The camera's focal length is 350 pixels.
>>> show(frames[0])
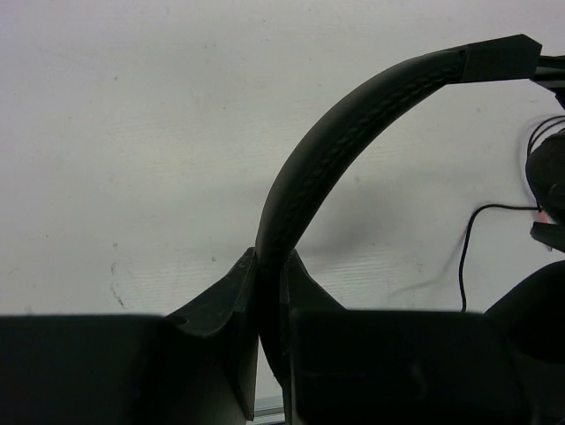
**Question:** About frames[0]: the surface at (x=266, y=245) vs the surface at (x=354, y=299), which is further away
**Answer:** The surface at (x=354, y=299).

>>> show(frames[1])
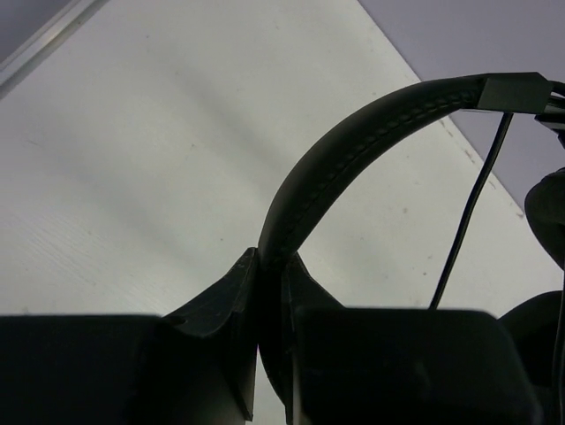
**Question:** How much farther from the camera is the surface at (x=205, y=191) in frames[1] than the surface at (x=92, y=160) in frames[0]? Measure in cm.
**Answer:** 12.7 cm.

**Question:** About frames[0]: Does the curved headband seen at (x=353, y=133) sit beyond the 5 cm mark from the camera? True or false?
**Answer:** True.

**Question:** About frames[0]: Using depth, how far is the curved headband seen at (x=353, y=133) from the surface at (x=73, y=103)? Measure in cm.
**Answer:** 30.6 cm.

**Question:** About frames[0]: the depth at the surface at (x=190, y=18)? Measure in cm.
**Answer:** 31.5 cm.

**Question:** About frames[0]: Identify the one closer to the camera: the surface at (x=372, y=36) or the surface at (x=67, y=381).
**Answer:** The surface at (x=67, y=381).

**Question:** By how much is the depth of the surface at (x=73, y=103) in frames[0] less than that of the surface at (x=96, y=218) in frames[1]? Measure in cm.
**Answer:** 9.8 cm.

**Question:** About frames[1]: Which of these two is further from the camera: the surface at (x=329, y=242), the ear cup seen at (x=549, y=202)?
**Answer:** The surface at (x=329, y=242).

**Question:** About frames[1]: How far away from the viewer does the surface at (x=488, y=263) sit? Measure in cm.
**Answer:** 58.3 cm.

